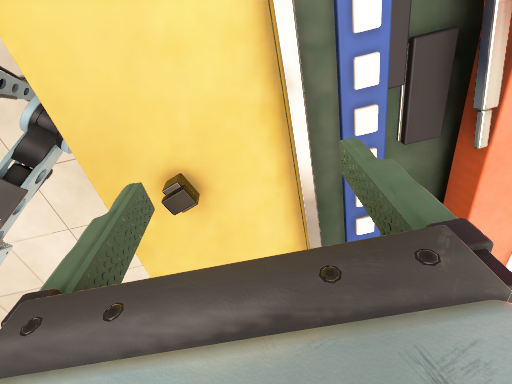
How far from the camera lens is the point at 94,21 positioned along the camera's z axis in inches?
7.76

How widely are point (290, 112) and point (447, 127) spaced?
156mm

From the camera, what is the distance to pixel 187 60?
0.215 metres

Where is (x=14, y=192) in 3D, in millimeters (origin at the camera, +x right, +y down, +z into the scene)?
(-424, 1, 470)

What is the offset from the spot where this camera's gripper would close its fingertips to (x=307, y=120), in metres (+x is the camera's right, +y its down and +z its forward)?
(0.051, -0.051, 0.071)

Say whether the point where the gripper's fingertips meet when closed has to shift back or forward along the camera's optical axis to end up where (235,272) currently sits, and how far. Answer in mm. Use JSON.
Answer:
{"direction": "back", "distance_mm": 88}

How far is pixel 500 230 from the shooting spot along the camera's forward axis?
255 millimetres

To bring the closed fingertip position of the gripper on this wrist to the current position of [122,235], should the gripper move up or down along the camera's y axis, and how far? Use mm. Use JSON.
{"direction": "down", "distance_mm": 29}

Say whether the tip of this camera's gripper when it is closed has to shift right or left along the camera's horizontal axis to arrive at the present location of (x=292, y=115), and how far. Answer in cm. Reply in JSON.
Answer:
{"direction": "right", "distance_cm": 3.8}

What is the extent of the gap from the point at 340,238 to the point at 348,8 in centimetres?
22.8

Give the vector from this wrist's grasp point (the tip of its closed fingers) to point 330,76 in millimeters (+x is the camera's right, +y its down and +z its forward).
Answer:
(69, -86, 67)

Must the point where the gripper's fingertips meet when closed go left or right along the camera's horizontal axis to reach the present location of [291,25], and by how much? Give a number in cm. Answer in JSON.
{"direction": "right", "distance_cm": 3.3}

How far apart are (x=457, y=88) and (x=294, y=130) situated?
5.84 inches

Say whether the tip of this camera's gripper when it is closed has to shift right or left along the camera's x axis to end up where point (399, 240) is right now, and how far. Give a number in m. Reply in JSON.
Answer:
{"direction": "right", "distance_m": 0.042}

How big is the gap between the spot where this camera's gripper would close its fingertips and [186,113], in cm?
11.7

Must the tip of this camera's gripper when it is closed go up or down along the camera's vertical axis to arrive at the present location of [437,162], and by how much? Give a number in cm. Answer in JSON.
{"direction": "up", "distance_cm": 2.1}

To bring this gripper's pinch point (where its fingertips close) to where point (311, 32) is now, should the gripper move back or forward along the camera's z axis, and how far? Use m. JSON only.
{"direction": "forward", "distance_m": 0.049}

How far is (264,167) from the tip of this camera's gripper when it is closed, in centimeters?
12.1

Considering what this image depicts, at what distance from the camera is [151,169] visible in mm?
262

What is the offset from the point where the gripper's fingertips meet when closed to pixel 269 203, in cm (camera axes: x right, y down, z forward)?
(2.3, 2.1, 14.2)
